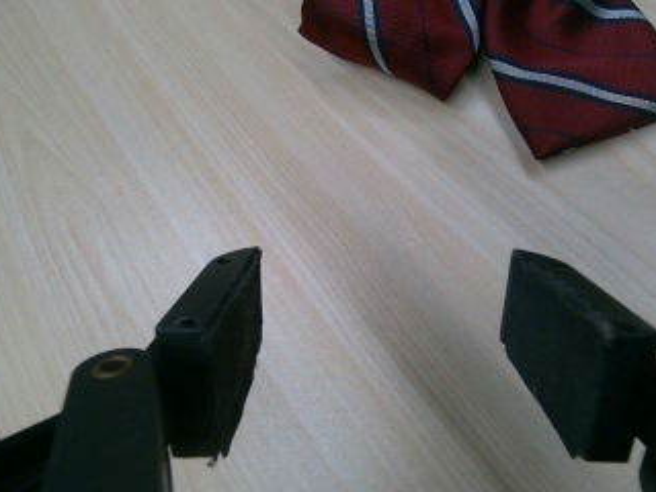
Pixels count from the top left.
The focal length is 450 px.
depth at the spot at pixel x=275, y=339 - 6.5 inches
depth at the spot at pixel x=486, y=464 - 5.4 inches
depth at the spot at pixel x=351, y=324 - 6.3 inches
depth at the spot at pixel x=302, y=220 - 6.9 inches
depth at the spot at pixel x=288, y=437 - 6.1 inches
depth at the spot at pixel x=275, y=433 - 6.1 inches
